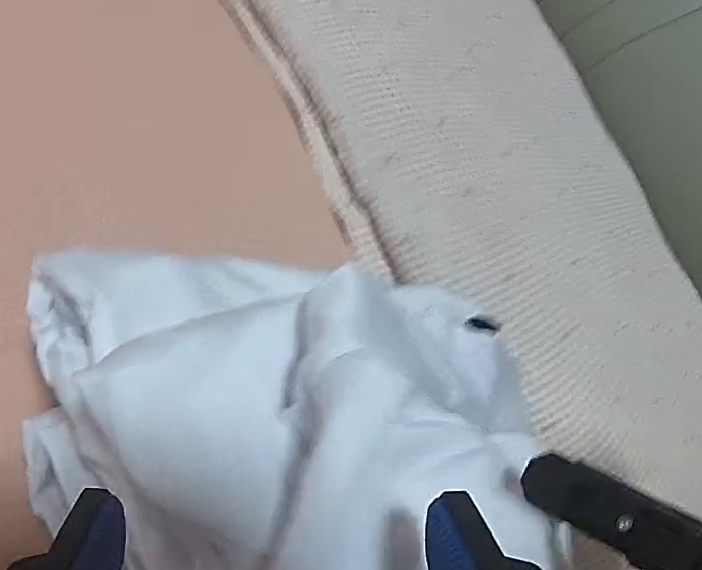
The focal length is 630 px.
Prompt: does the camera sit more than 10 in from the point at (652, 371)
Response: Yes.

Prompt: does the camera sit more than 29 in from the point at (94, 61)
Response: No.

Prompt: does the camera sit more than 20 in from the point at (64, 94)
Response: No.

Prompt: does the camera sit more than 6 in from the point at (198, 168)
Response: Yes.

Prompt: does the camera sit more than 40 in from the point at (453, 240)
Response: No.

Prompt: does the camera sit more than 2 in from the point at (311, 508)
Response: Yes.

